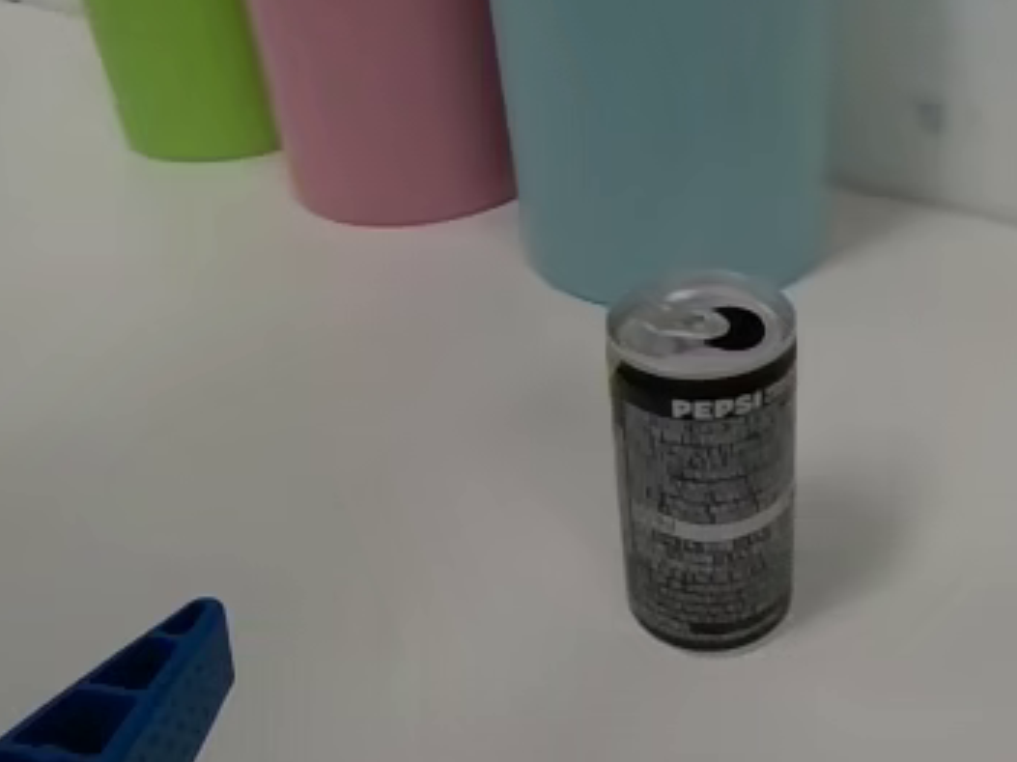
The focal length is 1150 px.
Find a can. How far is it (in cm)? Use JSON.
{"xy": [702, 395], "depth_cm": 29.3}
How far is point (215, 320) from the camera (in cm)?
52.9
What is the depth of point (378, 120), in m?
0.58
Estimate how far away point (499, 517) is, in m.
0.40
